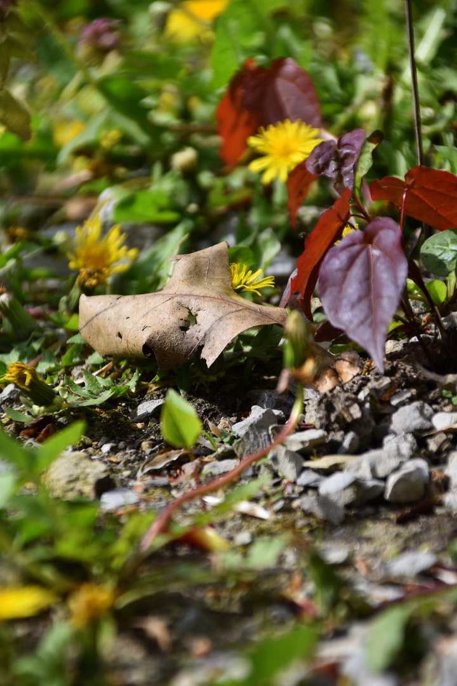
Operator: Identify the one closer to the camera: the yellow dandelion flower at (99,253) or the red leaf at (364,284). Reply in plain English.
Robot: In the depth comparison of the yellow dandelion flower at (99,253) and the red leaf at (364,284), the closer one is the red leaf.
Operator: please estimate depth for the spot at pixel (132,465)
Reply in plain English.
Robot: In camera coordinates, the spot at pixel (132,465) has a depth of 331 millimetres.
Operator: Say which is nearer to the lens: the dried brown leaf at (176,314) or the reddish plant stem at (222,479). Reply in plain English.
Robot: Of the dried brown leaf at (176,314) and the reddish plant stem at (222,479), the one in front from the camera's view is the reddish plant stem.
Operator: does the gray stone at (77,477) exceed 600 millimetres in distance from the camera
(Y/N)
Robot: N
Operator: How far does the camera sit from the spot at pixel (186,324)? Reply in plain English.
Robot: The distance between the lens and the spot at pixel (186,324) is 346 millimetres.
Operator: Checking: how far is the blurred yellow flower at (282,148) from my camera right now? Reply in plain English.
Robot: Measured from the camera, the blurred yellow flower at (282,148) is 425 millimetres away.
